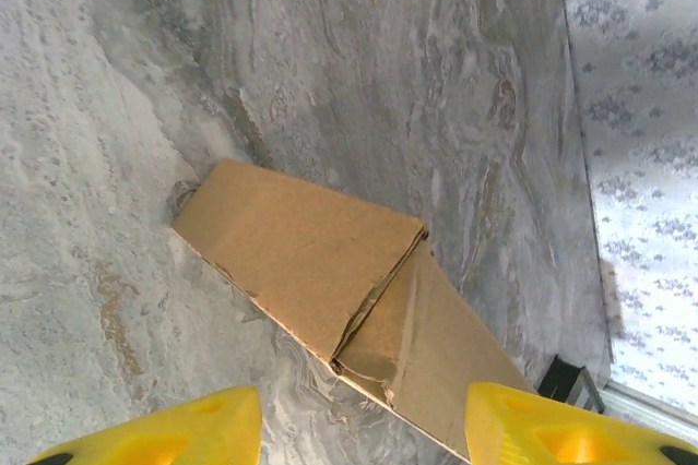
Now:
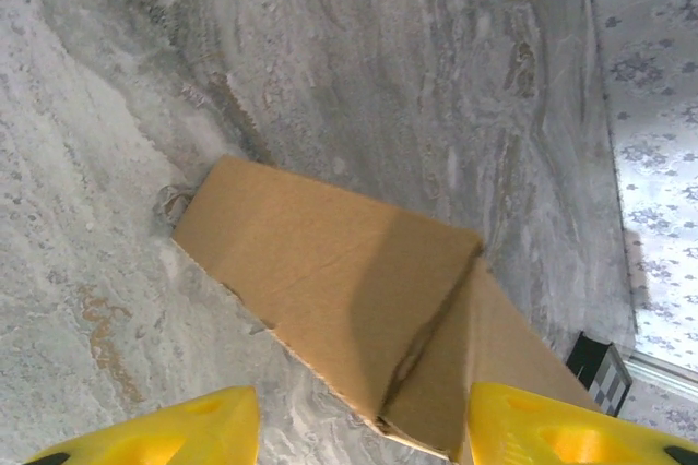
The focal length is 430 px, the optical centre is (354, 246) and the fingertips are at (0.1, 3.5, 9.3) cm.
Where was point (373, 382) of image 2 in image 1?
[331, 332]
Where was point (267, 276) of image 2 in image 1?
[253, 256]
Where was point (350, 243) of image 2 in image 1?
[324, 229]
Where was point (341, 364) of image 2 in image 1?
[308, 320]
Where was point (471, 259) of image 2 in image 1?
[416, 240]
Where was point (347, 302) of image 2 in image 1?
[318, 274]
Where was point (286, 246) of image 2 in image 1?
[272, 232]
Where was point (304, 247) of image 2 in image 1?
[286, 232]
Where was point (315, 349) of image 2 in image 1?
[288, 311]
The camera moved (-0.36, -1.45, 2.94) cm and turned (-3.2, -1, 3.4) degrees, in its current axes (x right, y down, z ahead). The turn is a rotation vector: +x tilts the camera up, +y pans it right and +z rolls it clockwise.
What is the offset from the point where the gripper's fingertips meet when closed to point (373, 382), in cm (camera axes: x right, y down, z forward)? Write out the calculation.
Match in image 1: (331, 332)
Lens distortion: small
With the camera's turn undone = (331, 332) rotated by (3.2, 1, -3.4) degrees = (343, 308)
Disparity in y = 308 − 382 = -74 px
Pixels from centre = 308 − 246 = 62 px
Depth = (focal length × move down − pixels from centre × move ahead) / disparity = (430 × (-1.45) − 62 × 2.94) / (-74) = (-623.5 − 182.28) / (-74) = -805.78 / (-74) = 10.9 cm
Right of the camera = (x − centre x) × depth / focal length = (373 − 354) × 10.9 / 430 = 0.5 cm
Down from the camera = (y − centre y) × depth / focal length = (382 − 246) × 10.9 / 430 = 3.4 cm
From the fingertips = (right, down, depth) − fingertips = (0.5, 3.4, 10.9) − (0.1, 3.5, 9.3) = (0.4, -0.1, 1.6) cm
Would the fingertips close on that exact spot? maybe
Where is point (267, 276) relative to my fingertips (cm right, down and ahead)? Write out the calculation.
Match in image 1: (253, 256)
Lens distortion: small
With the camera's turn undone = (253, 256) rotated by (3.2, 1, -3.4) degrees = (261, 238)
Disparity in y = 238 − 276 = -38 px
Pixels from centre = 238 − 246 = -8 px
Depth = (focal length × move down − pixels from centre × move ahead) / disparity = (430 × (-1.45) − (-8) × 2.94) / (-38) = (-623.5 − (-23.52)) / (-38) = -599.98 / (-38) = 15.8 cm
Right of the camera = (x − centre x) × depth / focal length = (267 − 354) × 15.8 / 430 = -3.2 cm
Down from the camera = (y − centre y) × depth / focal length = (276 − 246) × 15.8 / 430 = 1.1 cm
From the fingertips = (right, down, depth) − fingertips = (-3.2, 1.1, 15.8) − (0.1, 3.5, 9.3) = (-3.3, -2.4, 6.5) cm
Would the fingertips close on that exact spot? no
